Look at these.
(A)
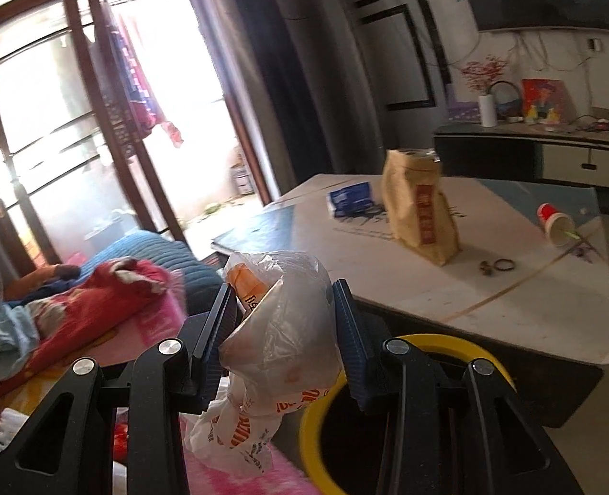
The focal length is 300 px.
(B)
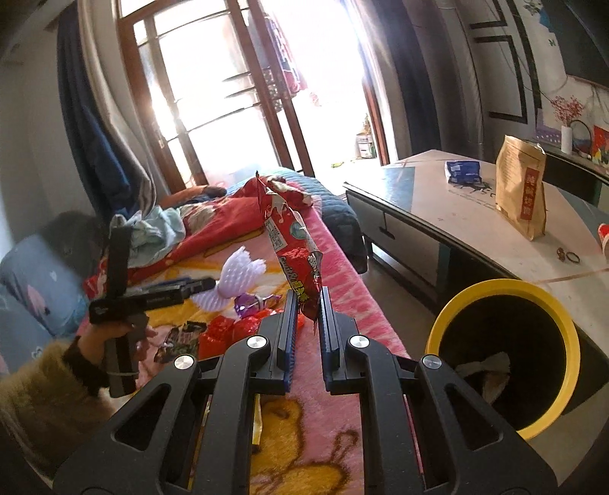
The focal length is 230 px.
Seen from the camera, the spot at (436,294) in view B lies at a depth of 74.4 cm.
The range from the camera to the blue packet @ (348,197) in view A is 100.8 cm.
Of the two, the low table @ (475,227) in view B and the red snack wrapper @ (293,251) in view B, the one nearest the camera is the red snack wrapper.
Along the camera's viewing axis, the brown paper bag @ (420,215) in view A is 60.9 cm out.
